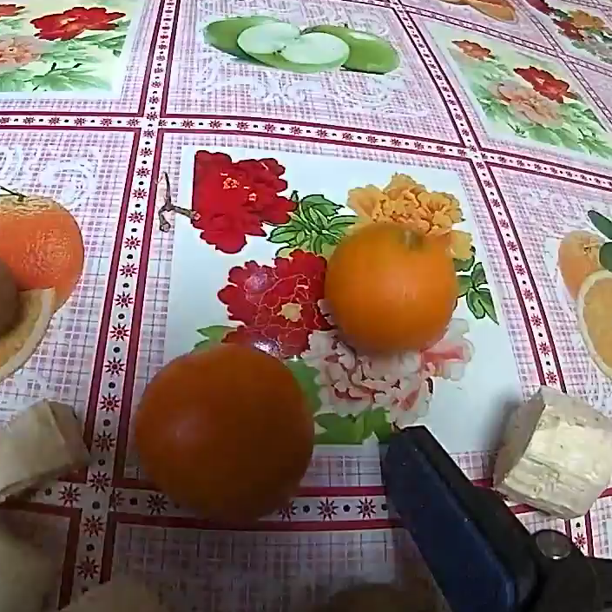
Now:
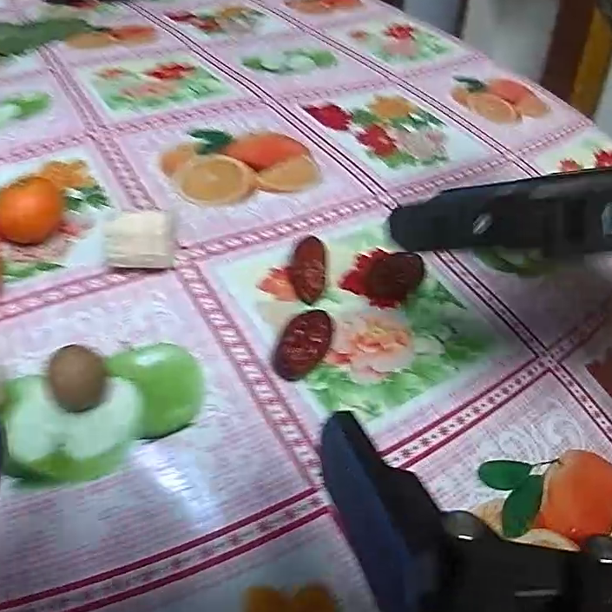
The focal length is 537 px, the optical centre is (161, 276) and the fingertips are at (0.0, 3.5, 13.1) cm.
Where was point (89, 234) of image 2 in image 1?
[462, 377]
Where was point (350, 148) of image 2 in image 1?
out of view
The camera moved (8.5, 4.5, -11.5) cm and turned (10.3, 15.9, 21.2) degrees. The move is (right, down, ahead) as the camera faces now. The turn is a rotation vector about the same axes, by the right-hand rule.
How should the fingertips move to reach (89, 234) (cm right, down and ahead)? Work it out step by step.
Match in image 1: (462, 377)
Lens distortion: too large to triangulate
Estimated depth ≈ 24.9 cm
Right of the camera = (x - centre x) · depth / focal length = (89 - 161) · 24.9 / 537 = -3.3 cm
Down from the camera = (y - centre y) · depth / focal length = (234 - 276) · 24.9 / 537 = -1.9 cm
From the fingertips = (right, down, depth) - fingertips = (-3.3, -1.9, 24.9) - (0.0, 3.5, 13.1) = (-3.3, -5.4, 11.8) cm
Is that point where the fingertips would close? no
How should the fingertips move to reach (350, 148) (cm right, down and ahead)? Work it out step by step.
Match in image 1: out of view, so can't triangulate
Estimated depth ≈ 30.2 cm
Right of the camera ≈ 11.3 cm
Down from the camera ≈ -7.6 cm
From the fingertips = (right, down, depth) - fingertips = (11.3, -7.6, 30.2) - (0.0, 3.5, 13.1) = (11.3, -11.1, 17.1) cm
Is that point where the fingertips would close? no
